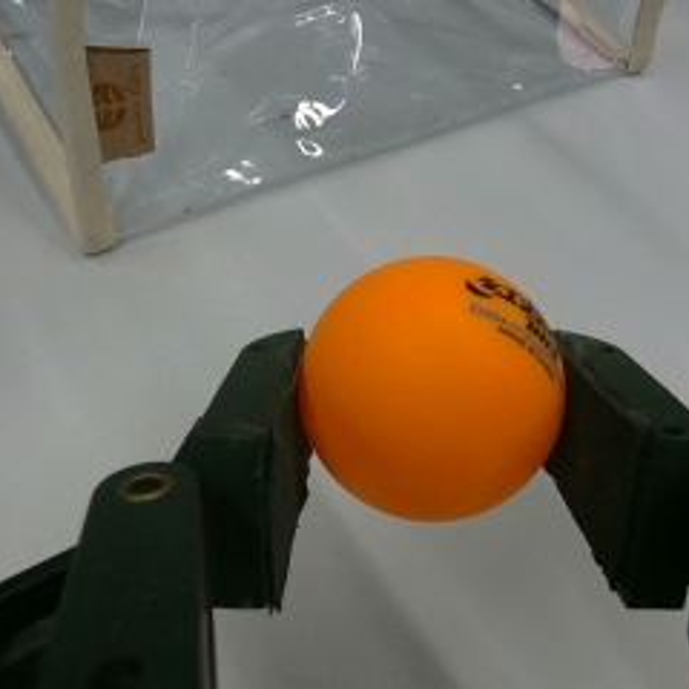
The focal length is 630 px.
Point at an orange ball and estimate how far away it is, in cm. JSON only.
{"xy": [432, 391], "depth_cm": 6.6}
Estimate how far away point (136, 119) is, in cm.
17.8
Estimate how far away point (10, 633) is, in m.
0.062
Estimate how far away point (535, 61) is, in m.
0.278
